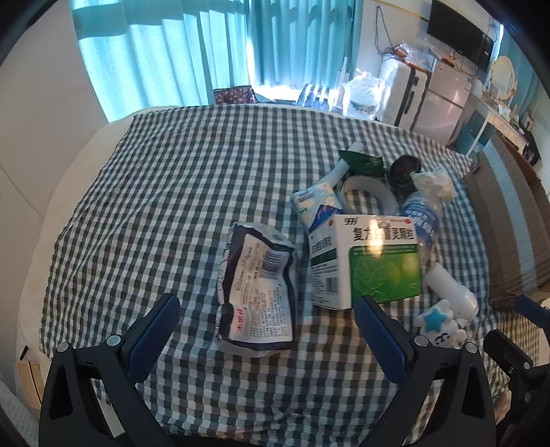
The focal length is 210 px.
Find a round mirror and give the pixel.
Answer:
(503, 77)

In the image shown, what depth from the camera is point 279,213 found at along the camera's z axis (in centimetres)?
27.6

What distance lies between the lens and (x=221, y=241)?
0.848 feet

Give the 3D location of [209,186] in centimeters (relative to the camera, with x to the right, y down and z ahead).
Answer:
(-8.4, -7.3, 30.2)

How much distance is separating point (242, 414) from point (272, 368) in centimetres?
6.4

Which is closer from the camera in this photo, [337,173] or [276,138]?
[337,173]

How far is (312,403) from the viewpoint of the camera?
168 millimetres

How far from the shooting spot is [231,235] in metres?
0.19

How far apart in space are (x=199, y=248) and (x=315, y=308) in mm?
155

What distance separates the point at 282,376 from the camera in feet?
0.59

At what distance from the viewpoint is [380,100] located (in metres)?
1.24

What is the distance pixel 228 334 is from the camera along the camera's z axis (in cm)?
15.7

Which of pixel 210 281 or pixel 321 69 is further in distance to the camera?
pixel 321 69

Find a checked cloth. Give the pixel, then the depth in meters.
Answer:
(193,178), 0.312 meters

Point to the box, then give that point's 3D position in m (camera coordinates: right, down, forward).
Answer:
[374,253], at (0.088, 0.015, 0.157)

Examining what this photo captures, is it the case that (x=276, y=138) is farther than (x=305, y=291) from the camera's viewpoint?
Yes

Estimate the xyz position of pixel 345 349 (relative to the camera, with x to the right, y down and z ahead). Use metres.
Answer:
(0.084, 0.121, 0.190)

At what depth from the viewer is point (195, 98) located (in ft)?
2.98

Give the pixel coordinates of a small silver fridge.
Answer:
(443, 106)

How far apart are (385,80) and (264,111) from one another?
4.962 feet

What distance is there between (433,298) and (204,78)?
1.38 m
